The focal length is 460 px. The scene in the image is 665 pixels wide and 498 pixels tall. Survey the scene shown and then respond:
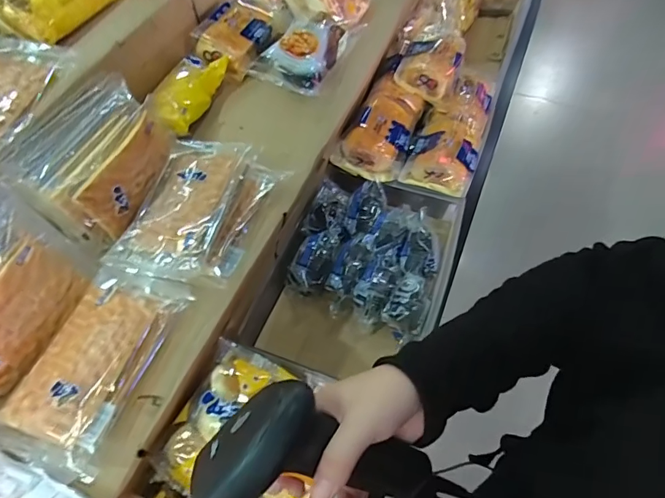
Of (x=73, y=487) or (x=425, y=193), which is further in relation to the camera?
(x=425, y=193)

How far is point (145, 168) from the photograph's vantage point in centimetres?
47.7

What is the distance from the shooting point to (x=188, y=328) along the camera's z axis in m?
0.413

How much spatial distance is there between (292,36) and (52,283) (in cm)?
39.9

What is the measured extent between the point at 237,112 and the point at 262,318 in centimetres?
26.3

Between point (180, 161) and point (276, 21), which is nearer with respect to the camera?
point (180, 161)

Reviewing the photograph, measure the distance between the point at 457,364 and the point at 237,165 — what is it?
30.2 cm

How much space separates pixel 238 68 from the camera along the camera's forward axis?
597 mm

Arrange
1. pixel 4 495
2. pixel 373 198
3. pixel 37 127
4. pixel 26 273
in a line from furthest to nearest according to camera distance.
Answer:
pixel 373 198 > pixel 37 127 > pixel 26 273 > pixel 4 495

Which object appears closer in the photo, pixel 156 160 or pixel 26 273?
pixel 26 273

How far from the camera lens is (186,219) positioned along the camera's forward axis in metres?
0.431

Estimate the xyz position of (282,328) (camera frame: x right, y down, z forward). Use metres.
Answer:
(-0.064, 0.102, 0.583)

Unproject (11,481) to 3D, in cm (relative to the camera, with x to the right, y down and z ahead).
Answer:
(-22.9, 16.6, 32.5)

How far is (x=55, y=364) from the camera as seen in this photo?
1.219 feet

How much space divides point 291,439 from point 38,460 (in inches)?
7.97

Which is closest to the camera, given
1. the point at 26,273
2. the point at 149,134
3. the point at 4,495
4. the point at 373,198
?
the point at 4,495

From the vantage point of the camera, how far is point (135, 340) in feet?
1.254

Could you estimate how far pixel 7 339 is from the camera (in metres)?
0.372

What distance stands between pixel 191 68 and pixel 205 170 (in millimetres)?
175

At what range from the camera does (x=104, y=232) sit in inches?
17.74

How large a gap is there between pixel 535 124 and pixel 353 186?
1696 mm

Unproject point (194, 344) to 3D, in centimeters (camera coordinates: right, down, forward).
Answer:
(-12.4, 8.6, 41.0)

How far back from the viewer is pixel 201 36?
591 mm
